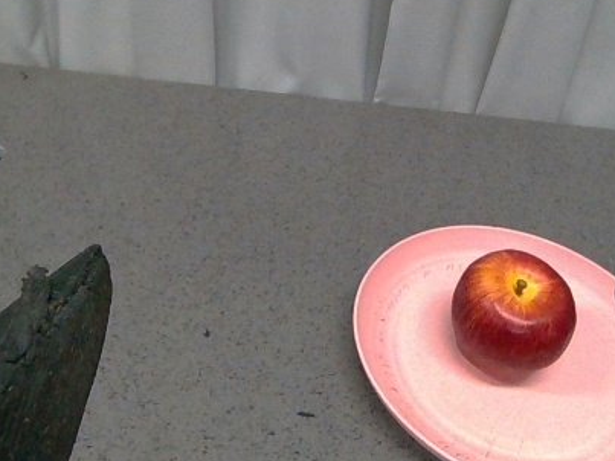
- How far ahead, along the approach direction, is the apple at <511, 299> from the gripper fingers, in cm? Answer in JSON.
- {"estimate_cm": 21.3}
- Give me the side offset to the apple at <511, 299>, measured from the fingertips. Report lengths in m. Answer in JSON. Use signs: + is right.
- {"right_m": 0.124}
